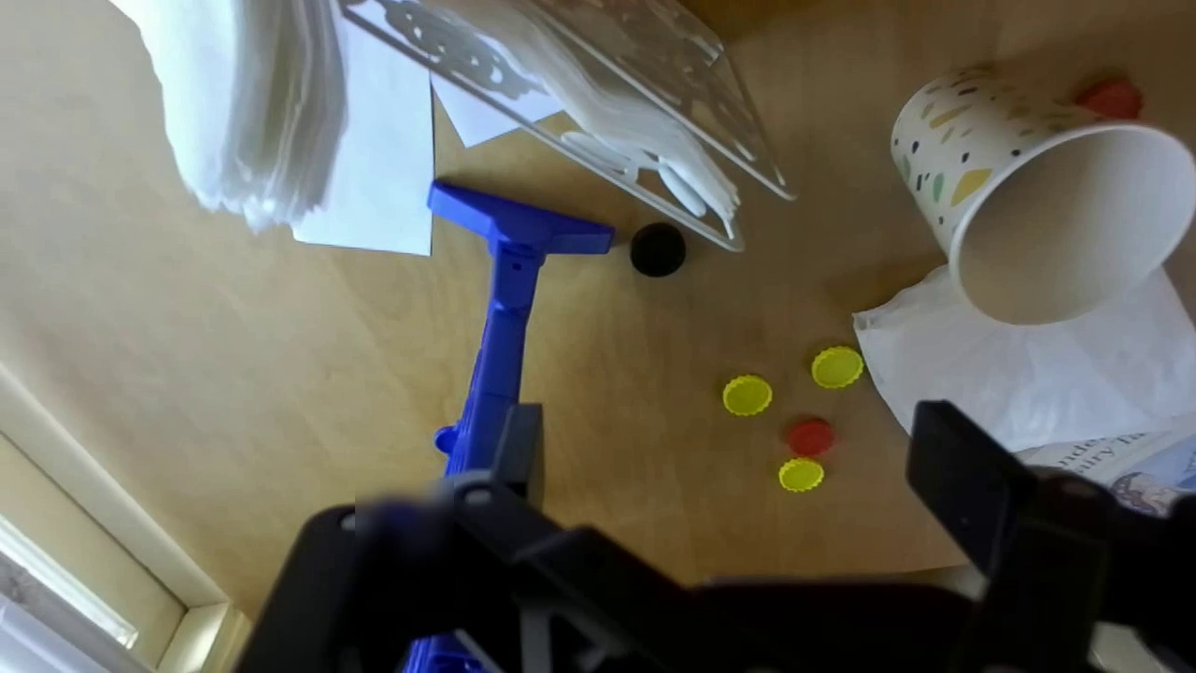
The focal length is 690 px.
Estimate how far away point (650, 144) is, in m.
0.188
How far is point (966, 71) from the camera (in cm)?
33.1
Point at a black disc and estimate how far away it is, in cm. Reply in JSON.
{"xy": [658, 250], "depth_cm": 38.5}
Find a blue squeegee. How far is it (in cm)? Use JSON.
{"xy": [505, 345], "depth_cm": 29.6}
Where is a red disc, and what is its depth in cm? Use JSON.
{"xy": [811, 436], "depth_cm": 48.5}
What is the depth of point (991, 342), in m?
0.426
